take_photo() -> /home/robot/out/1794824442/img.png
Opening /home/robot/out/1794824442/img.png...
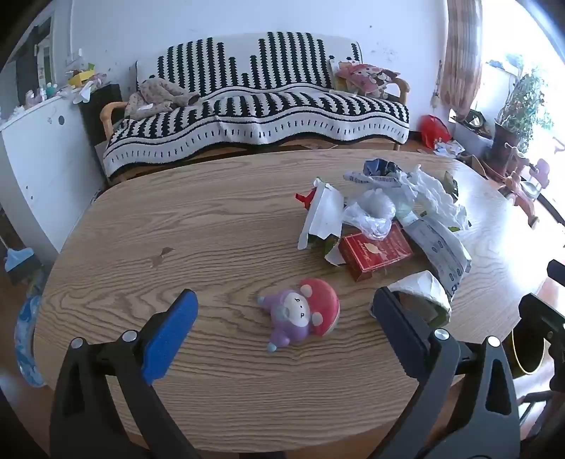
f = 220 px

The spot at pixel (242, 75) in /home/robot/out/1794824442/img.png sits 44.4 inches from the camera.
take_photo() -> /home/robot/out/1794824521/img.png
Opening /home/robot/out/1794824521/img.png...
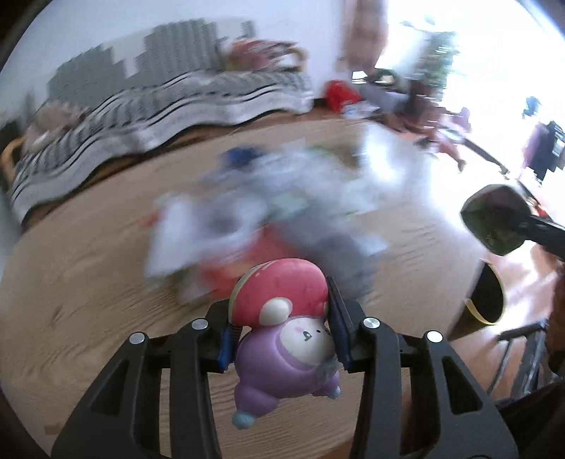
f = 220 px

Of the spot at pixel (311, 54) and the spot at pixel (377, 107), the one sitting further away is the spot at pixel (377, 107).
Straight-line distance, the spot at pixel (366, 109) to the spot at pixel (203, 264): 100.7 inches.
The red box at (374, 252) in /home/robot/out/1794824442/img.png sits 10.0 inches from the camera.
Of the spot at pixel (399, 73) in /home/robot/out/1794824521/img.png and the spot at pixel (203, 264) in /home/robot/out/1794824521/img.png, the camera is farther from the spot at pixel (399, 73) in /home/robot/out/1794824521/img.png.
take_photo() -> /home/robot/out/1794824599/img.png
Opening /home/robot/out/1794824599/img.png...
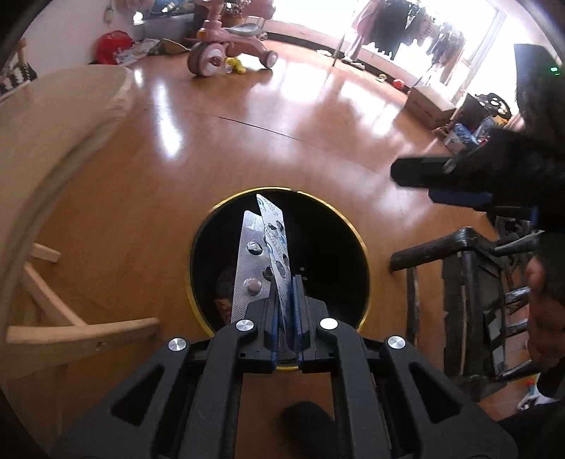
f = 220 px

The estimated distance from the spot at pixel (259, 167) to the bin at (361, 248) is 19.2 inches.
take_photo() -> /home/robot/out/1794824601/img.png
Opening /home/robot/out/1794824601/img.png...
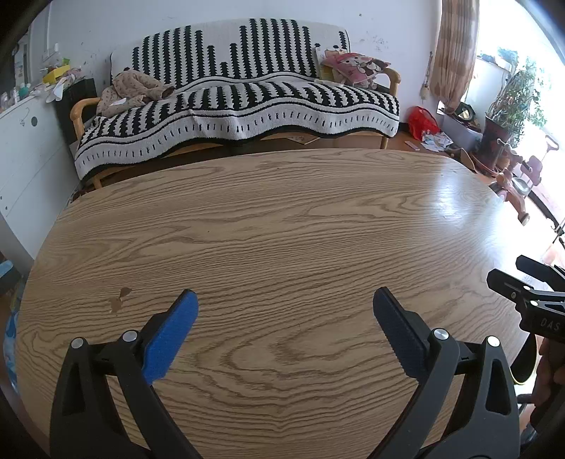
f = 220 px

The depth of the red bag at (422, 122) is 67.0 inches.
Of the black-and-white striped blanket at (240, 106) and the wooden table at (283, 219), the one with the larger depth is the black-and-white striped blanket.
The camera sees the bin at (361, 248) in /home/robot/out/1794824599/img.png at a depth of 11.9 inches.
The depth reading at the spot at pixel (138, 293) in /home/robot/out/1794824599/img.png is 15.9 inches.
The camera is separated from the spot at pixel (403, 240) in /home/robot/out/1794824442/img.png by 10.4 inches.
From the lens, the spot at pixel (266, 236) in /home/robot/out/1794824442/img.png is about 12.3 inches away.
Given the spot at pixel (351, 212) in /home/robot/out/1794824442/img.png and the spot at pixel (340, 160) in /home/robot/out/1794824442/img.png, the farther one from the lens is the spot at pixel (340, 160) in /home/robot/out/1794824442/img.png.
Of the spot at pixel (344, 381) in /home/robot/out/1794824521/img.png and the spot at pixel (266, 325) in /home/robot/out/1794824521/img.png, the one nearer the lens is the spot at pixel (266, 325) in /home/robot/out/1794824521/img.png.
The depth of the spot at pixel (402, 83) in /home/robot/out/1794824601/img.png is 60.7 inches.
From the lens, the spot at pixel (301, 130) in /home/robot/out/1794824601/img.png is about 34.8 inches away.
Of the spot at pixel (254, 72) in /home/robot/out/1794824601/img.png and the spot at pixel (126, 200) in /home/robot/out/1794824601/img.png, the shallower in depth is the spot at pixel (126, 200) in /home/robot/out/1794824601/img.png.
